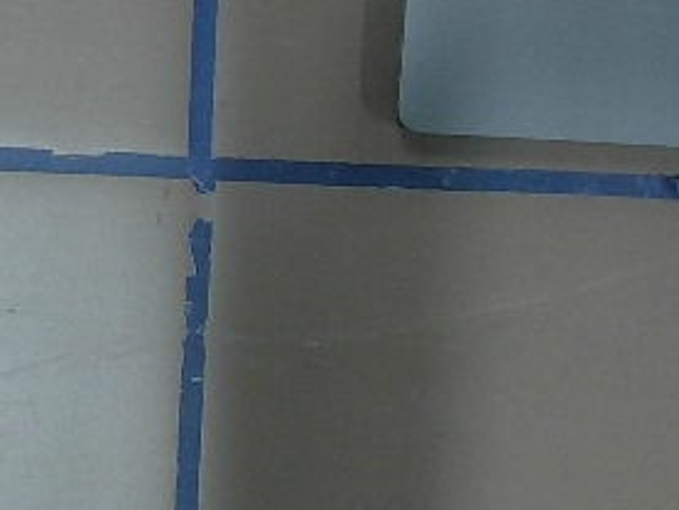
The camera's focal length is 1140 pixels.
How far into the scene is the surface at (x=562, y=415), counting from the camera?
51.3cm
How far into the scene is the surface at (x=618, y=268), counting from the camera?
50.5cm
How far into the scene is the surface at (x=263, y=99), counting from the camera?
47.2cm
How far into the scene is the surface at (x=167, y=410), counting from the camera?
48.9cm
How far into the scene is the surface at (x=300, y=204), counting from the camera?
48.2cm
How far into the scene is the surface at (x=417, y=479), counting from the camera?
50.9cm
